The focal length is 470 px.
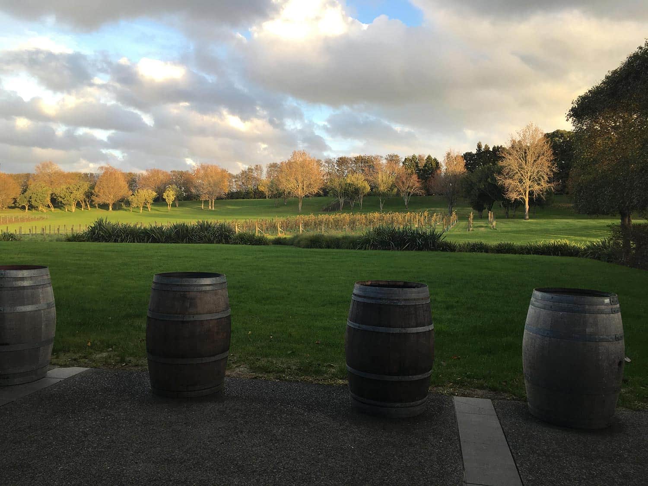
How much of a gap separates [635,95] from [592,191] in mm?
6367

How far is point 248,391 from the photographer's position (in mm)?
4809

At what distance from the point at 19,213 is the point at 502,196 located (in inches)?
2957

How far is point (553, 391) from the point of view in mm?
4082

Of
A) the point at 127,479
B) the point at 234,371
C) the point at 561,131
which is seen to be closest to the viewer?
the point at 127,479

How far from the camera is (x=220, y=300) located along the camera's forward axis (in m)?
4.67

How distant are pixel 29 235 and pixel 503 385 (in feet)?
128

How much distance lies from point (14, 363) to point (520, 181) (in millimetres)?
60129

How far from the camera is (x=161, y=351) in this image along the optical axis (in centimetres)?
453

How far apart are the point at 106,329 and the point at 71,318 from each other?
111 centimetres

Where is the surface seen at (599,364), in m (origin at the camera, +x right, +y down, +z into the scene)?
(2.33, 1.03, 3.97)

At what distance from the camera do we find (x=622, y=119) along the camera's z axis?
856 inches

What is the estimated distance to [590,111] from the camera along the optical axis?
23.9 metres

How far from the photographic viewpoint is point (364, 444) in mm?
3697

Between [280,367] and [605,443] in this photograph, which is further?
[280,367]

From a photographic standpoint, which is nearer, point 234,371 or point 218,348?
point 218,348

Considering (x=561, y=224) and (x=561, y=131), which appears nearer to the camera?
(x=561, y=224)

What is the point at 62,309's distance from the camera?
348 inches

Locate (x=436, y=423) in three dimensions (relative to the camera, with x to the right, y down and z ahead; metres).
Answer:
(0.99, 1.58, 4.11)

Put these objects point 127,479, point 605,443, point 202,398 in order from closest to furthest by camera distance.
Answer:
point 127,479
point 605,443
point 202,398

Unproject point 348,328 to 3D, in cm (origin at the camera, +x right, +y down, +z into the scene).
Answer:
(23, 80, 441)

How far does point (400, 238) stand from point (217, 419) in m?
21.3

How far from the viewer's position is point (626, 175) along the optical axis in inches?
754
